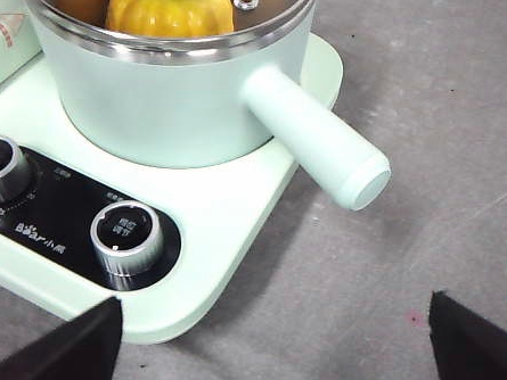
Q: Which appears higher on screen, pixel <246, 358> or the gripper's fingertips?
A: In the image, the gripper's fingertips appear higher than pixel <246, 358>.
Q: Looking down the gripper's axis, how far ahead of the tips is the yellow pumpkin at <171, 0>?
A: Something like 226 millimeters.
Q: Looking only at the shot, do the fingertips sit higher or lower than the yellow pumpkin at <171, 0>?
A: In the shot, the fingertips appear lower than the yellow pumpkin at <171, 0>.
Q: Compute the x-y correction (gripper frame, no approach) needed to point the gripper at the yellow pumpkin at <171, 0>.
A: You'd move 63 millimeters to the left and 65 millimeters up.
